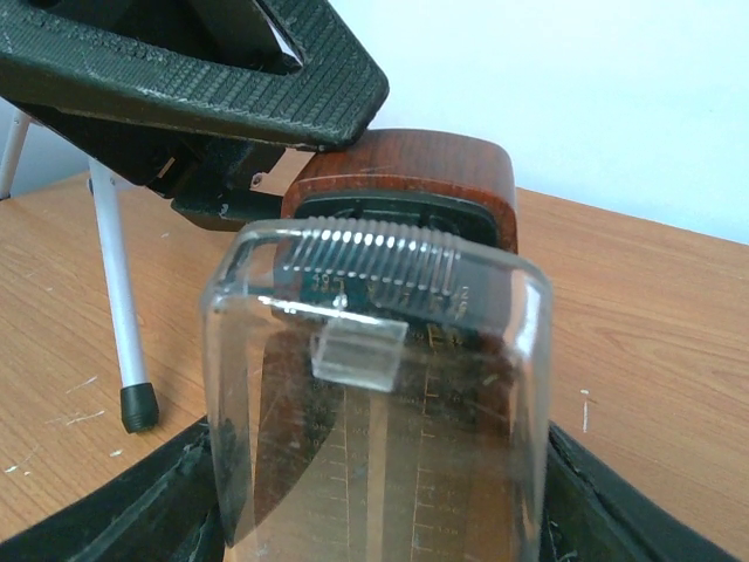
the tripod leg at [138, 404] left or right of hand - left
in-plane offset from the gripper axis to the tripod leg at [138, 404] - left 0.137 m / down 0.110 m
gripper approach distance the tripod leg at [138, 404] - 0.124 m
